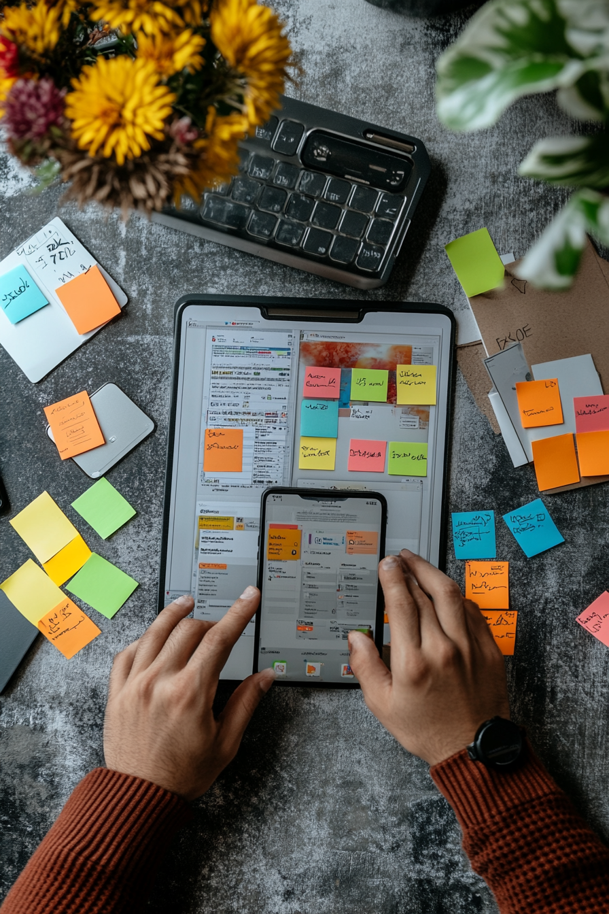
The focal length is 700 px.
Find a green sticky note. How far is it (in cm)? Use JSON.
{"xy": [101, 585], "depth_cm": 55.7}
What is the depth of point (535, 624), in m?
0.546
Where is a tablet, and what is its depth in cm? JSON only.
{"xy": [293, 438], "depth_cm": 54.9}
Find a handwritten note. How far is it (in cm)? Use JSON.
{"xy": [74, 425], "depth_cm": 56.0}
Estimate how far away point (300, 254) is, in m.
0.517
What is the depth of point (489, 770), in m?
0.467
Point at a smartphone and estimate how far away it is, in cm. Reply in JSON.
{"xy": [318, 582], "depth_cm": 54.1}
